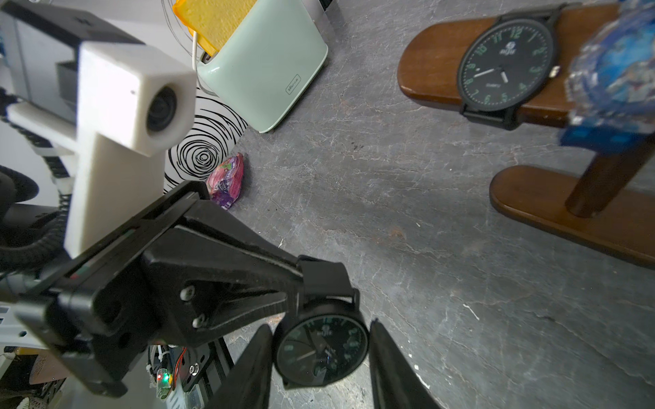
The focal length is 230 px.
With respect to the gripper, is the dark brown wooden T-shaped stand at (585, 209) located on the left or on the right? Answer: Right.
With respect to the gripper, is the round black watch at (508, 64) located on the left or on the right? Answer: Right.
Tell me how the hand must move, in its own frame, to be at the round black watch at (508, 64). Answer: Right by 9.2 centimetres, up by 9.5 centimetres, forward by 6.8 centimetres.
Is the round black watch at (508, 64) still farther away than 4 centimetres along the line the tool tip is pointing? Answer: Yes.
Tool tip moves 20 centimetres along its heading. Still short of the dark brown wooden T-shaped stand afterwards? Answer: No.
